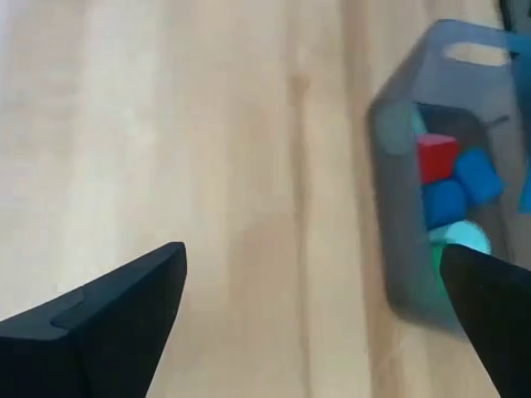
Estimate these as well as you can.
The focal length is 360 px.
If the next step is grabbing the blue block located at (x=474, y=173), which way, right or left in the camera image, should the gripper head?
Answer:
right
Should a planner that only sees the right half of the picture be able to grasp the blue block located at (x=474, y=173)?
Answer:
yes
